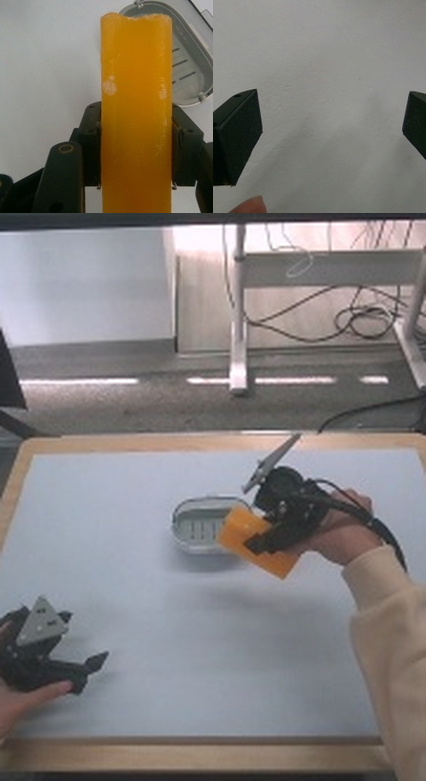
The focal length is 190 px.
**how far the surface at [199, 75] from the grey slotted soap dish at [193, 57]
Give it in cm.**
approximately 2.1 centimetres

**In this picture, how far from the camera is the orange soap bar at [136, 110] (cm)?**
approximately 8.0 centimetres

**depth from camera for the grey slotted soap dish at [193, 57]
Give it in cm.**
approximately 20.8 centimetres

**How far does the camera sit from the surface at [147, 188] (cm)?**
approximately 8.0 centimetres

